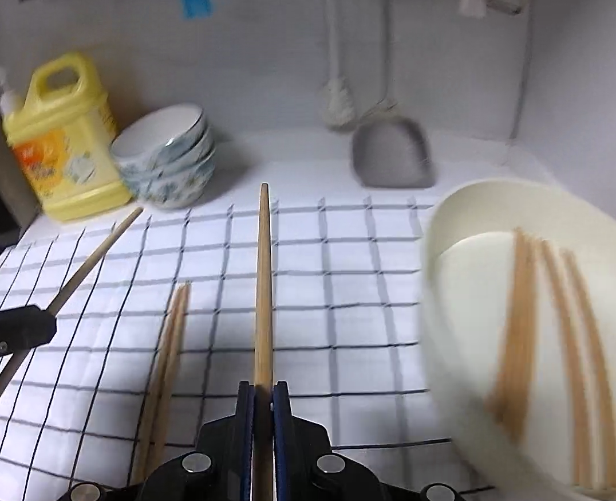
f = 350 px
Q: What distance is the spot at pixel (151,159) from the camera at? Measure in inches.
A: 13.0 inches
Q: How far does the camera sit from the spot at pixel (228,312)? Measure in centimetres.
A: 28.5 centimetres
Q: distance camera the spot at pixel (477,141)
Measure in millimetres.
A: 463 millimetres
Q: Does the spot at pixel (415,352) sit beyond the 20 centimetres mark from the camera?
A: yes
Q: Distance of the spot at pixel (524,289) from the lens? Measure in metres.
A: 0.265 metres
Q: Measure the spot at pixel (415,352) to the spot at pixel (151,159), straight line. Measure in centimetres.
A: 30.7 centimetres
